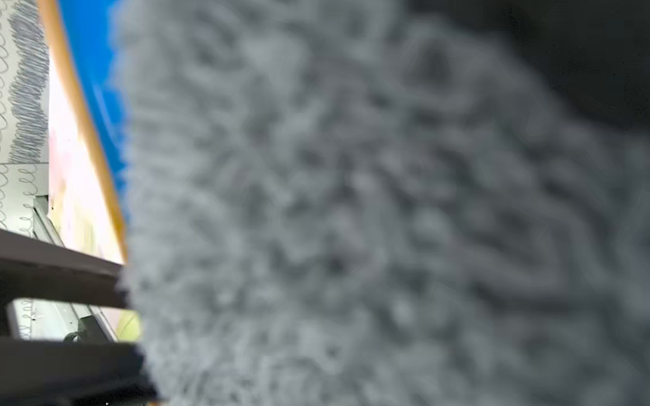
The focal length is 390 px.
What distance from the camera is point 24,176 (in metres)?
0.491

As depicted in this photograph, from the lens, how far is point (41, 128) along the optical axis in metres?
0.481

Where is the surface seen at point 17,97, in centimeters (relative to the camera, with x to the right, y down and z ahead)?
(-31.8, -10.4, 45.7)

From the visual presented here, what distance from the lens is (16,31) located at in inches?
17.05

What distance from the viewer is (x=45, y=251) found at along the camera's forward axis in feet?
0.383

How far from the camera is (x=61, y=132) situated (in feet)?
1.293

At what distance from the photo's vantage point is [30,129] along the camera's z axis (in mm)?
475

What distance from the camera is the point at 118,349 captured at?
9.8cm

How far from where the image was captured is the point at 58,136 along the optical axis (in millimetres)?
404

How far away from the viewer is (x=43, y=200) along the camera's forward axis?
0.501 meters
